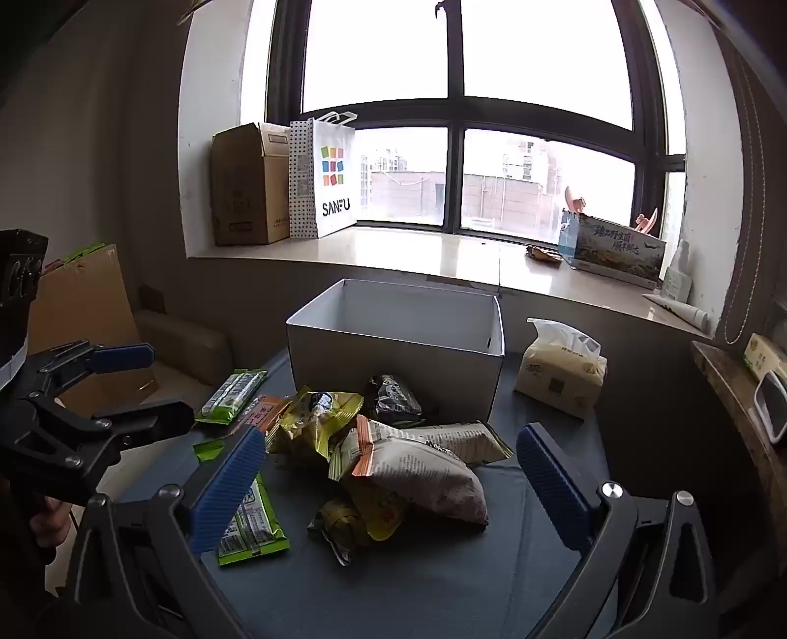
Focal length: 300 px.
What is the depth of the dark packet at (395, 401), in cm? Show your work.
Actual size ≈ 5.4 cm
Opposite edges: (371, 401), (418, 401)
Size in the image = 418 − 371 = 47 px
Distance = focal length × actual size ÷ size in the image = 300 × 5.4 ÷ 47 = 34.5 cm
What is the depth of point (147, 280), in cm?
95.4
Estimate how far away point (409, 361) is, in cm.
37.4
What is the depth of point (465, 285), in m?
0.559
